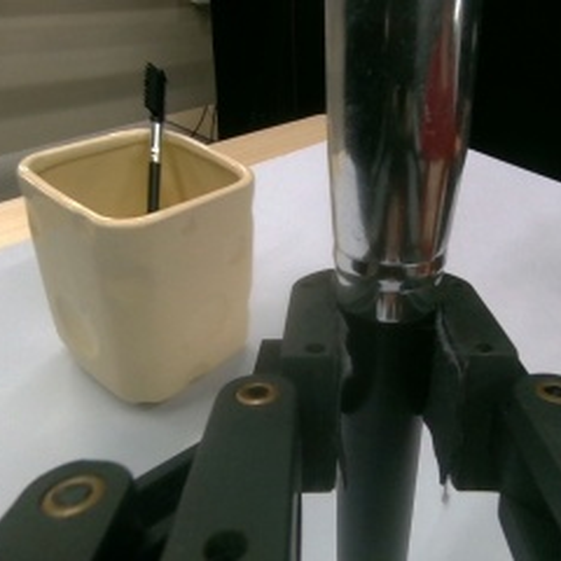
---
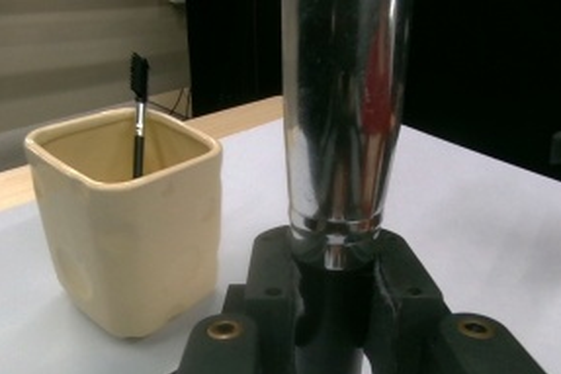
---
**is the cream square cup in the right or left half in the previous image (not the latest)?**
left

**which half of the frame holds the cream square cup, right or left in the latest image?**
left

